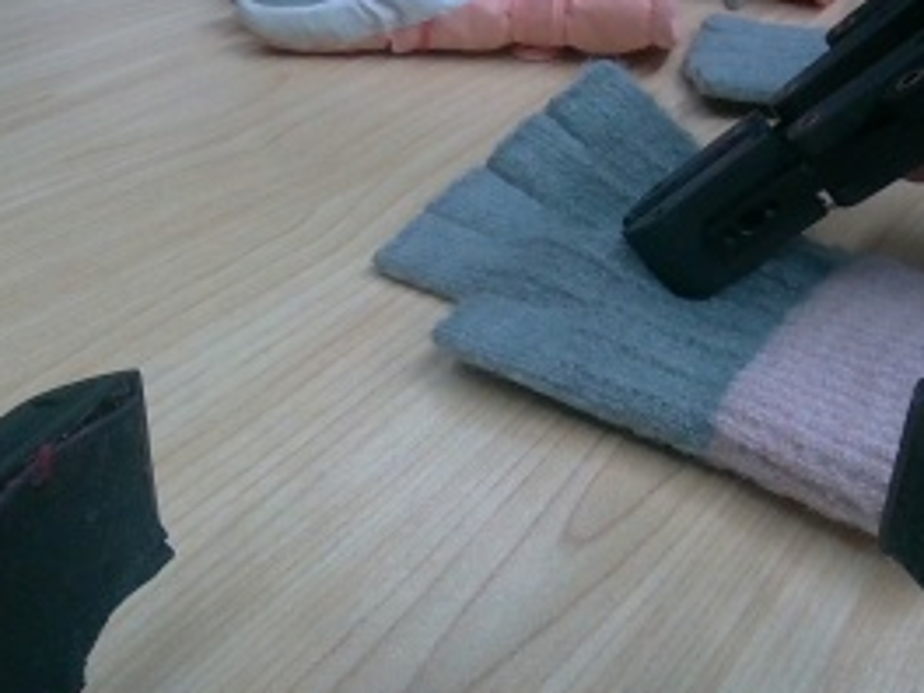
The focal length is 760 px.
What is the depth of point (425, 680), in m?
0.128
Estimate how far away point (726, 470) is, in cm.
15.9
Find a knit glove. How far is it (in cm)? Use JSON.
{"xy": [400, 5], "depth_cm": 30.9}
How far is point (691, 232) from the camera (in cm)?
17.6
